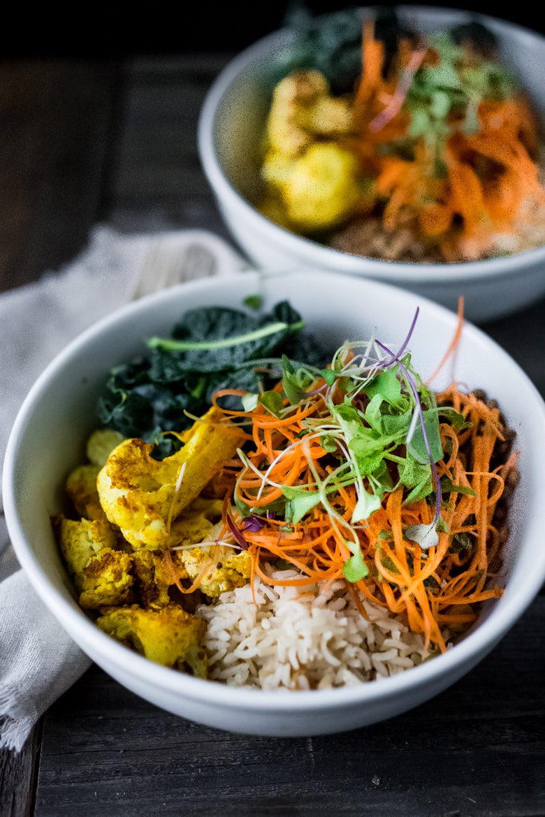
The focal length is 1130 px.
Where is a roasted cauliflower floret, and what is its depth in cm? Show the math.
Pixel: (162, 480)
Edge pixels: (111, 521), (232, 427)
Size in the image = √((232 − 111)² + (521 − 427)²) = 153 px
True size ≈ 5.0 cm
Depth = focal length × true size ÷ size in the image = 1130 × 5.0 ÷ 153 = 36.9 cm
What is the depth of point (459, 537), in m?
0.364
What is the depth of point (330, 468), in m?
0.371
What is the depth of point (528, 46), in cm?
52.9
